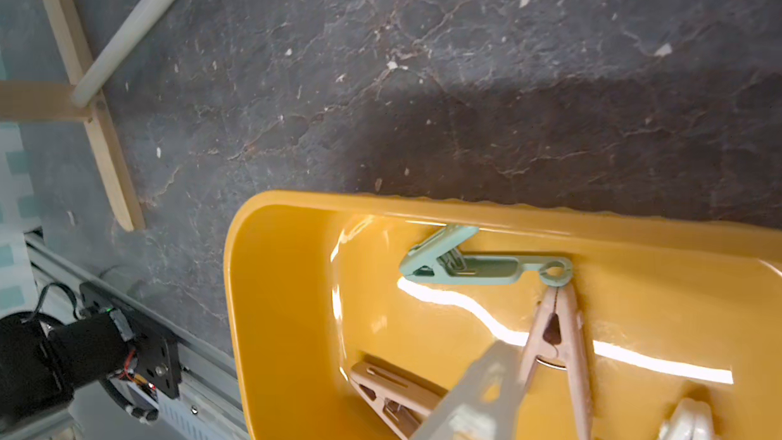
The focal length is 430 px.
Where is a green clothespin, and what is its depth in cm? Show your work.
Position in the image: (433, 264)
Endpoints: (408, 253), (554, 256)
Size in the image = √((554 − 408)² + (256 − 253)²) = 146 px
Physical size ≈ 6.5 cm
Distance from the camera = focal length × physical size ÷ size in the image = 430 × 6.5 ÷ 146 = 19.1 cm
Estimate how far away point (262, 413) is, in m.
0.235
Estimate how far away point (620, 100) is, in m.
0.153
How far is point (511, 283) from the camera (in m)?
0.182
